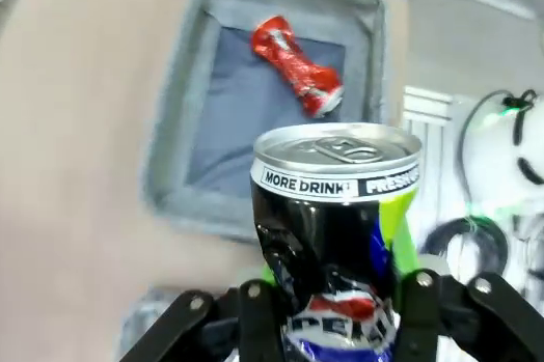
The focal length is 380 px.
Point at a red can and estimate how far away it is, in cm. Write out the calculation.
Pixel: (297, 67)
Endpoints: (262, 23), (334, 108)
Size in the image = √((334 − 262)² + (108 − 23)²) = 111 px
Actual size ≈ 12.6 cm
Distance from the camera = focal length × actual size ÷ size in the image = 380 × 12.6 ÷ 111 = 43.1 cm
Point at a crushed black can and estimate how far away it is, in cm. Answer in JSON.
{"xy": [338, 228], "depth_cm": 9.7}
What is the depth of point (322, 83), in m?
0.409
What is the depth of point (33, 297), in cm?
36.3
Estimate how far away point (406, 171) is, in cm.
10.2
